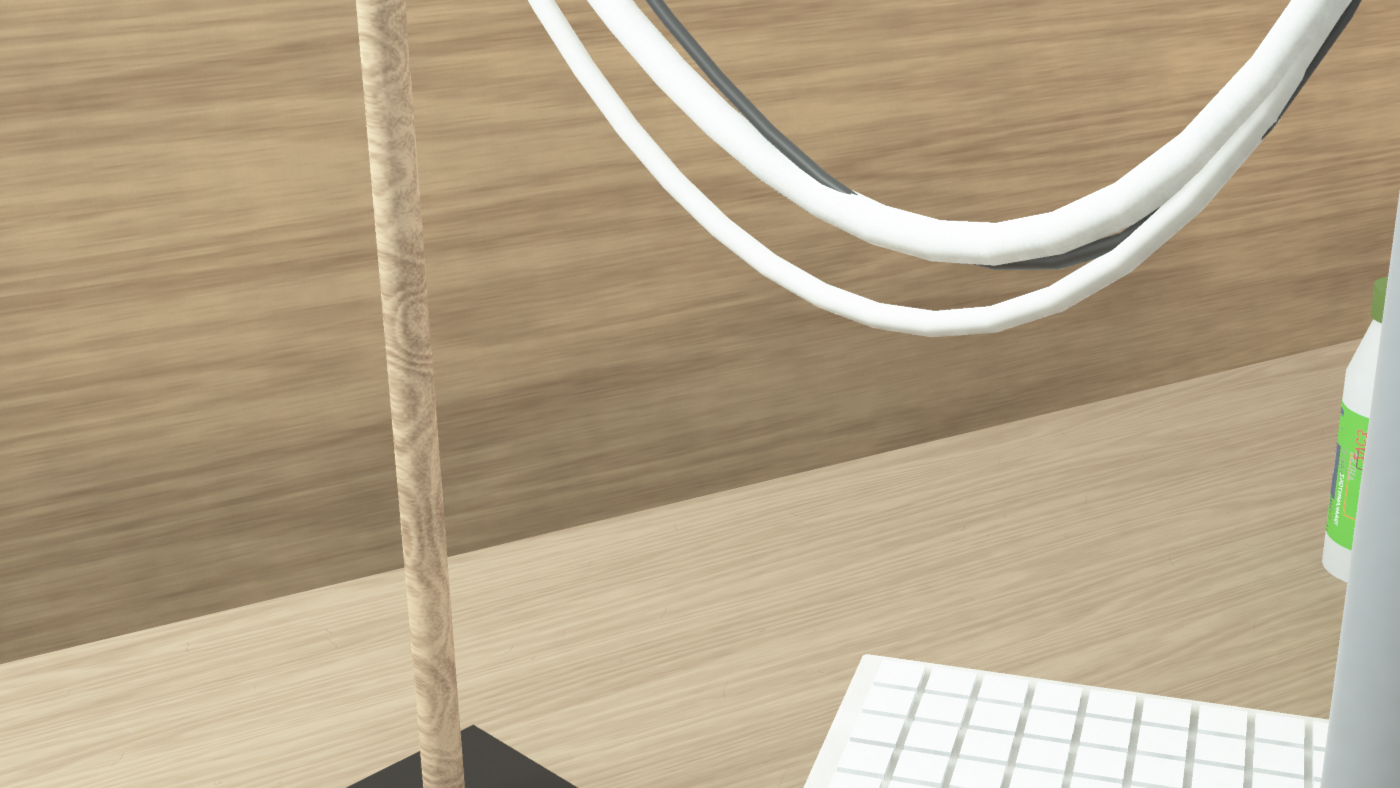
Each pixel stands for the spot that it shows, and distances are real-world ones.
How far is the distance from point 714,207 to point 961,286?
0.61 meters

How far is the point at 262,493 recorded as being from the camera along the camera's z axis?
85.2 centimetres

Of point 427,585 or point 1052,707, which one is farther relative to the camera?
point 1052,707

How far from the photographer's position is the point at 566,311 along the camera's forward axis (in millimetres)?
898

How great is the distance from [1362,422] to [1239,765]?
192 millimetres

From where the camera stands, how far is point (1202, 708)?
631 millimetres

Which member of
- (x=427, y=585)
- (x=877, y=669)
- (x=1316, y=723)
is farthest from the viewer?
(x=877, y=669)

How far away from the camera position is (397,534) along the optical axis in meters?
0.89

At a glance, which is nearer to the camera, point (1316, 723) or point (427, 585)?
point (427, 585)

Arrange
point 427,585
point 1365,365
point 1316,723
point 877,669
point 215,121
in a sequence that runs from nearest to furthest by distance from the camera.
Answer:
point 427,585, point 1316,723, point 877,669, point 1365,365, point 215,121

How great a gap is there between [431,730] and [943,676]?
19.4 cm

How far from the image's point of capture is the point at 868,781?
1.946 feet

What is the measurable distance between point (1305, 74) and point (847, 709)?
0.38m

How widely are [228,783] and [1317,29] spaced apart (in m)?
0.47

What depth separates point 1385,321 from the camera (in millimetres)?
296

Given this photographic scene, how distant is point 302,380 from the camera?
84.3 cm

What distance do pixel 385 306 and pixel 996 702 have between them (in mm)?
268

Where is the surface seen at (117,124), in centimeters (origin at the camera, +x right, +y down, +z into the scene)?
(-24.8, -11.5, 76.5)

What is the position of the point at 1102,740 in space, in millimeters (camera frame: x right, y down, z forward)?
(138, 118, 614)

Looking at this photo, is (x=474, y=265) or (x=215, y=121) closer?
(x=215, y=121)

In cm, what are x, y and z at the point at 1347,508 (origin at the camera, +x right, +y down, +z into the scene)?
(26.8, 4.7, 74.3)

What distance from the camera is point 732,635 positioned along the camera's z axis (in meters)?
0.72

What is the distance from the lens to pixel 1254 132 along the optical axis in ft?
1.02
